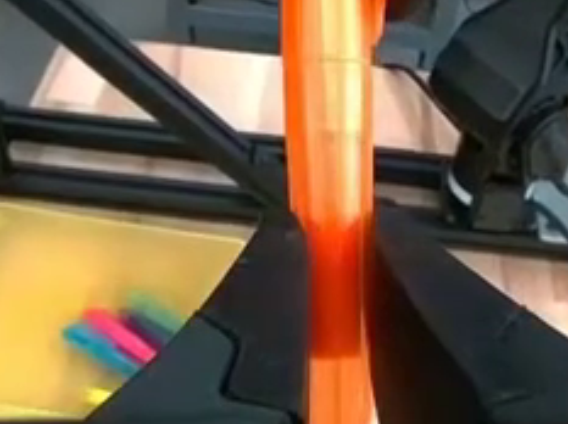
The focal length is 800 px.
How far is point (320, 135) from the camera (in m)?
0.10
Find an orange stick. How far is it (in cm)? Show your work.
Pixel: (332, 149)
Edges: (283, 127), (371, 127)
Span in pixels = 371 - 283 = 88 px
True span: about 1.1 cm
Distance from the camera = focal length * true span / span in pixels = 800 * 1.1 / 88 = 10.0 cm
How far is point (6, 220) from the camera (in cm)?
49.6
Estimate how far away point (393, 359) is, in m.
0.09
